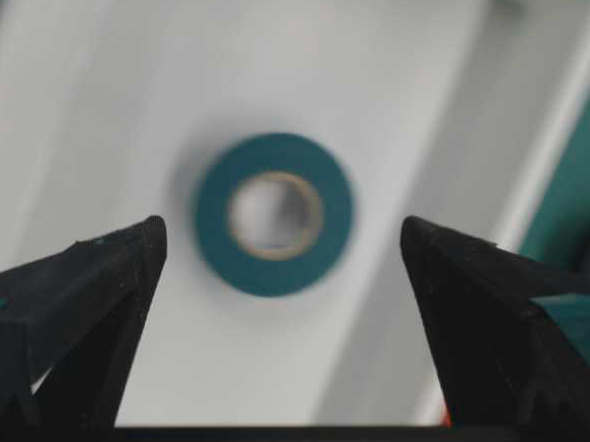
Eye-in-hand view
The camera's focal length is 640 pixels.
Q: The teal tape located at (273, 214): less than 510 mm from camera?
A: Yes
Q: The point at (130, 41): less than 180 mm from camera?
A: No
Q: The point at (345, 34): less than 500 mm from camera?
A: Yes
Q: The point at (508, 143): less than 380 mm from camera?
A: Yes
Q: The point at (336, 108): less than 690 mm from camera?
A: Yes
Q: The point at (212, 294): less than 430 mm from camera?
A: Yes
